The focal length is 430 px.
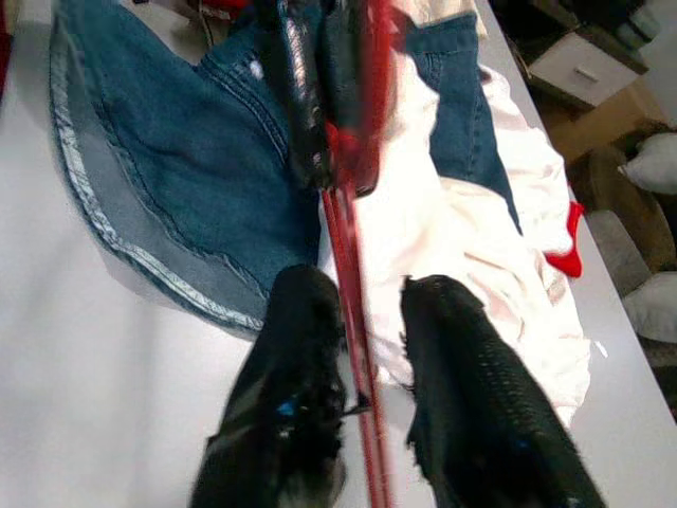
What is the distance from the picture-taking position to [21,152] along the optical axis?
0.870 feet

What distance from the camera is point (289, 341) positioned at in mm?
73

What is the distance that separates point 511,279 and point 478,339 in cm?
28.5

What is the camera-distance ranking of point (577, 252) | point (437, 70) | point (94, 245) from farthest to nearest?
point (577, 252)
point (437, 70)
point (94, 245)

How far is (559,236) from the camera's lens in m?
0.51

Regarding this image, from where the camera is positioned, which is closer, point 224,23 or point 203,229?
point 203,229

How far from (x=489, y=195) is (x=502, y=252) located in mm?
54

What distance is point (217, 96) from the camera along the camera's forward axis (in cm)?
29.7

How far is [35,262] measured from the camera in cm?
24.3

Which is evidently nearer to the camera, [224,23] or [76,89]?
[76,89]

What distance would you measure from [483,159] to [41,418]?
1.280ft

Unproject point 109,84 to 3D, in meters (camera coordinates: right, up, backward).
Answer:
(-0.144, 0.107, -0.273)

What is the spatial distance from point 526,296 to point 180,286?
25.7cm

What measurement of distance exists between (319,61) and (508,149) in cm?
45.1

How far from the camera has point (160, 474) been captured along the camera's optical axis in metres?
0.23

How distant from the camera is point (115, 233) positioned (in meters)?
0.27

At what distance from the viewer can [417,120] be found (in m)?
0.31

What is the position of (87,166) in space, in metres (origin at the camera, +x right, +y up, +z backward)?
(-0.159, 0.055, -0.276)

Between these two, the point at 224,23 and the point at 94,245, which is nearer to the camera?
the point at 94,245

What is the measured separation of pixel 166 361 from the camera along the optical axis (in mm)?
256

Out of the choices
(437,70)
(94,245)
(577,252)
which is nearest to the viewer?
(94,245)

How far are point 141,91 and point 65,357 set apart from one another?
174 millimetres

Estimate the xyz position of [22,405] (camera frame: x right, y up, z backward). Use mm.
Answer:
(-154, -76, -213)
